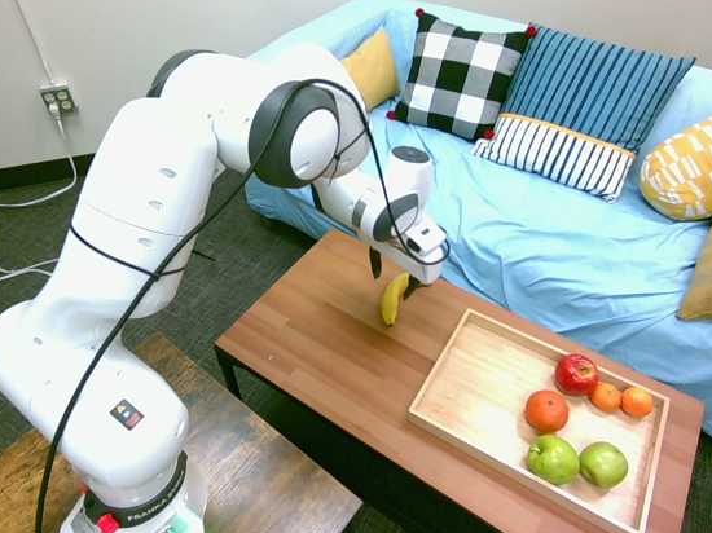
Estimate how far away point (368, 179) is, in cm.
90.3
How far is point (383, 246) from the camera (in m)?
1.07
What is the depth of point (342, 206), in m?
0.90
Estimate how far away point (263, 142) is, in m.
0.49
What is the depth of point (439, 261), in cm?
100.2
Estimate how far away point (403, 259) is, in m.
1.04
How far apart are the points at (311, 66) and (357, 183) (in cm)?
33.2
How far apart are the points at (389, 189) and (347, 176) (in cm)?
18.3
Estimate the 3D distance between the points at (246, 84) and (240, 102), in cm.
2.2
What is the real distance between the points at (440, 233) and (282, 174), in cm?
55.5
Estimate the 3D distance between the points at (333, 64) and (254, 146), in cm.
16.2
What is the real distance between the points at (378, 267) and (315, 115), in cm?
68.7
